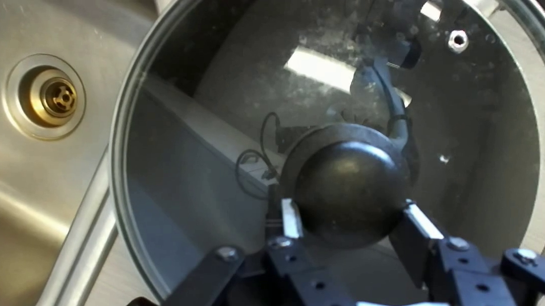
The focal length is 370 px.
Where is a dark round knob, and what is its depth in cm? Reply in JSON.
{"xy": [351, 185], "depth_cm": 15.3}
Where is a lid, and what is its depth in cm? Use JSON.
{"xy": [445, 72], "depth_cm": 19.5}
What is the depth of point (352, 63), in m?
0.195
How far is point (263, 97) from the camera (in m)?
0.201
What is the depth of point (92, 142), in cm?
50.1
